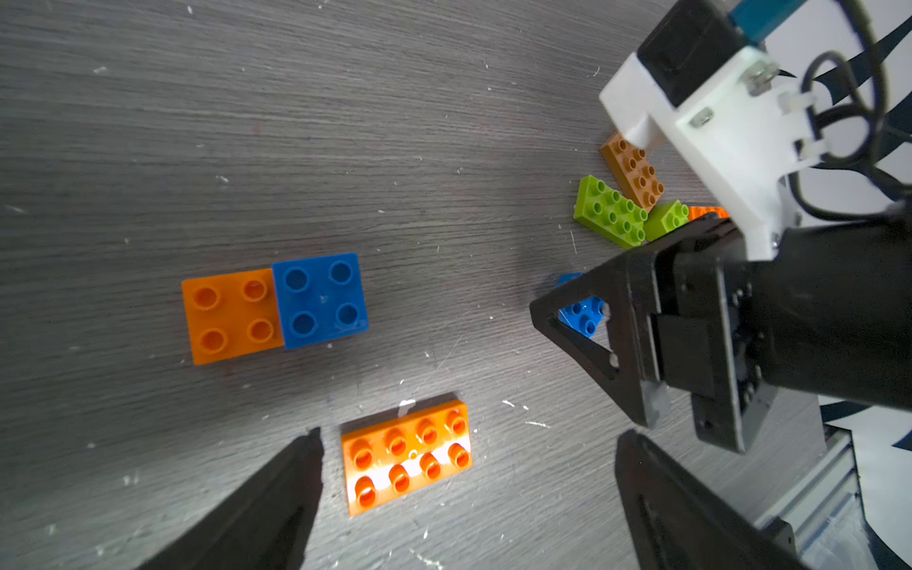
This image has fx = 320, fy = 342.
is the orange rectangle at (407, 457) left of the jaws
yes
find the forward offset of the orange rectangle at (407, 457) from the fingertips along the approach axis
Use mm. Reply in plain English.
Only counting the approach direction, the orange rectangle at (407, 457) is forward of the fingertip plane by 40 mm.
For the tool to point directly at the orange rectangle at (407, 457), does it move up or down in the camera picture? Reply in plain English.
To point straight at the orange rectangle at (407, 457), the robot's hand shifts in its camera picture down.
